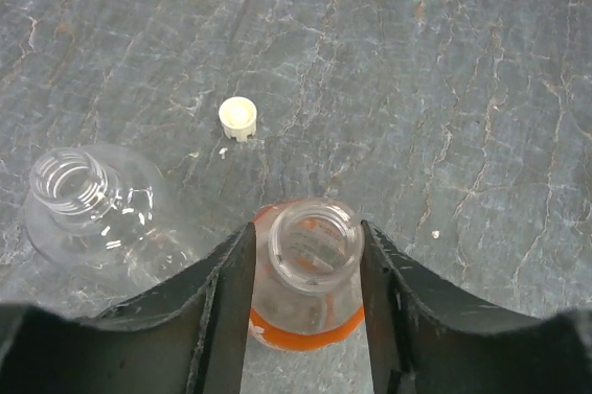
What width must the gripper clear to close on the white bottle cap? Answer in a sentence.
The white bottle cap is approximately 31 millimeters in width.

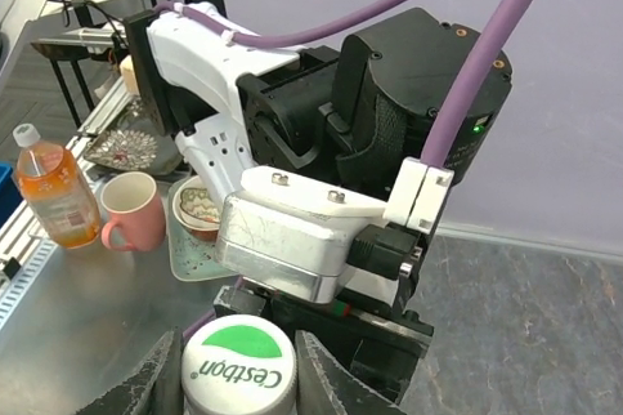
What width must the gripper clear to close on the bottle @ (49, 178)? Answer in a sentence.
The bottle @ (49, 178) is approximately 85 millimeters in width.

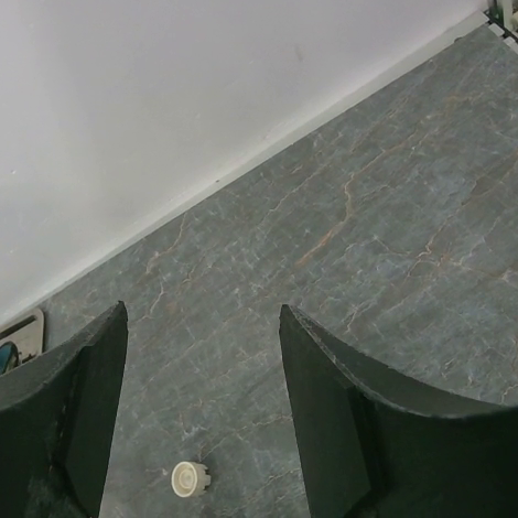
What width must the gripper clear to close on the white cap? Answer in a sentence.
The white cap is approximately 40 millimeters in width.

